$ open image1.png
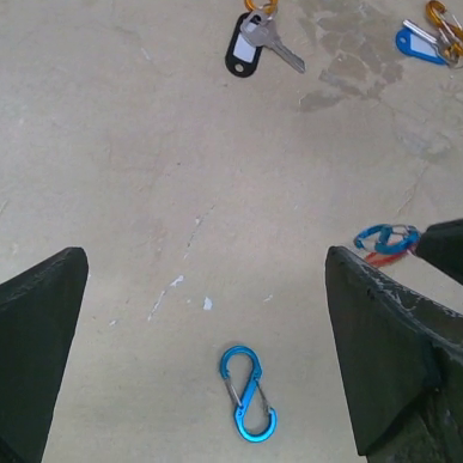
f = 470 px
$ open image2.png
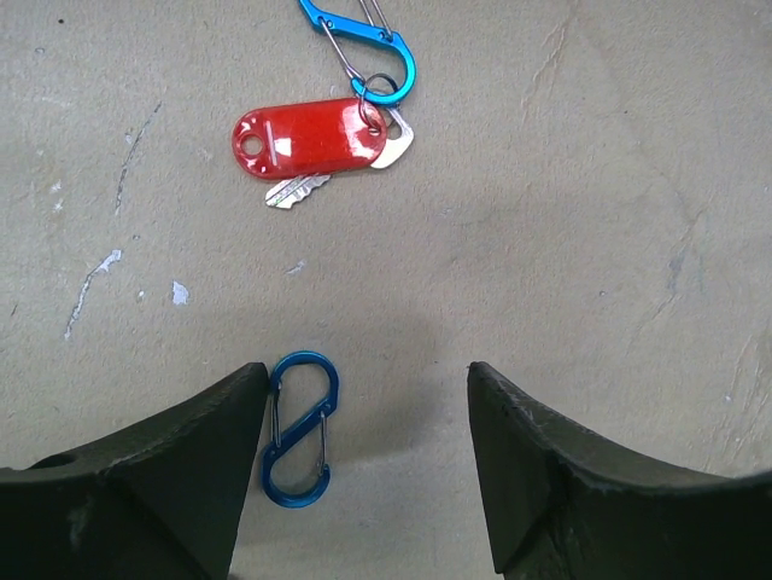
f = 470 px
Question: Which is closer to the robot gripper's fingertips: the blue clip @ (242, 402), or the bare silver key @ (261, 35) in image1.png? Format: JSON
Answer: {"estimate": "blue clip"}

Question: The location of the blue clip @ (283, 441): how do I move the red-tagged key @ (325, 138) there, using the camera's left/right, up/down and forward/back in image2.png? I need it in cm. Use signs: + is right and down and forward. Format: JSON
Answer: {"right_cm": -1.5, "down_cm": 9.7, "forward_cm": 0.3}

